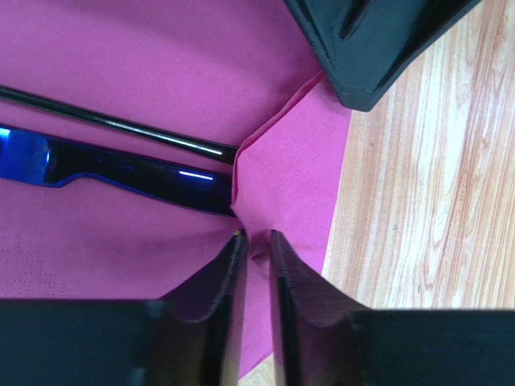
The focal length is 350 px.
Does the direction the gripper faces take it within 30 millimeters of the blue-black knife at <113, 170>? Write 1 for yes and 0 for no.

0

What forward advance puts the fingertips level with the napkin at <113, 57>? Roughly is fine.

40 millimeters.

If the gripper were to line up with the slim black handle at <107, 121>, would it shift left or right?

Left.

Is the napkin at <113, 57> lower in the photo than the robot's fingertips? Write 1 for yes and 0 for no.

0.

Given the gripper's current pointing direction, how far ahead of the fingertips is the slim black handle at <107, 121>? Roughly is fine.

23 millimeters.

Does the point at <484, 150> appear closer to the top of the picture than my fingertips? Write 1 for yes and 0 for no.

1.

